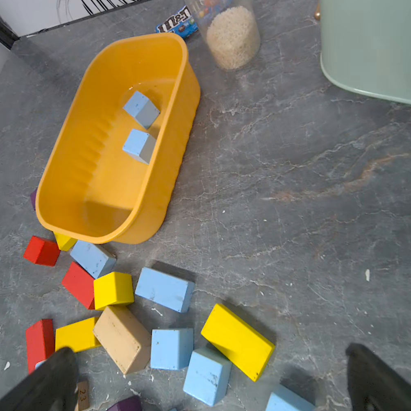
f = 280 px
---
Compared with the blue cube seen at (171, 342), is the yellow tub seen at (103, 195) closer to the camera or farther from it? farther
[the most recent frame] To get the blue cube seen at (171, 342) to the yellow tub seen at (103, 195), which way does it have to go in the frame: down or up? up
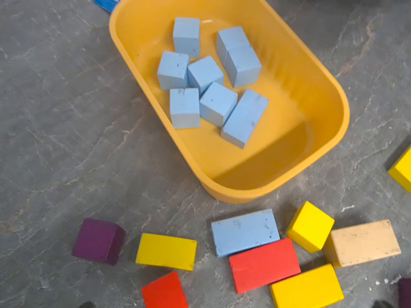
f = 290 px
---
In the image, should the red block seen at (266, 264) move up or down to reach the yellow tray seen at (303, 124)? up
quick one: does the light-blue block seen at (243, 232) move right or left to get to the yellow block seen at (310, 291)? right
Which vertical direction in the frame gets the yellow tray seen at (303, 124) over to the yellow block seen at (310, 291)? down
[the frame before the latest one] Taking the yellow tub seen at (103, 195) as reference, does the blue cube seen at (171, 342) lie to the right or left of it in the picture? right
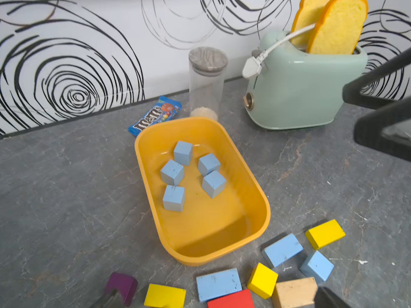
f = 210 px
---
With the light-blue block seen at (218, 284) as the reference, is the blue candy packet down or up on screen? up
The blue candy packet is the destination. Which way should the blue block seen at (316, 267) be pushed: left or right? left
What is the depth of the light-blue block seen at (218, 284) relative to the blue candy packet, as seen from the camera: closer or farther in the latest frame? closer
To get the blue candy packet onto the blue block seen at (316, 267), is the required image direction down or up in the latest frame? down
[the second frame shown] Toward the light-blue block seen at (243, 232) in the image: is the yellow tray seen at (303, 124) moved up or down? down
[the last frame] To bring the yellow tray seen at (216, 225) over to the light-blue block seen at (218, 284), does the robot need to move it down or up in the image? down
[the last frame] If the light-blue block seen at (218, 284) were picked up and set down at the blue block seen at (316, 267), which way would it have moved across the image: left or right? right
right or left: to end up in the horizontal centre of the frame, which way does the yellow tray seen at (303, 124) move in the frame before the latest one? left
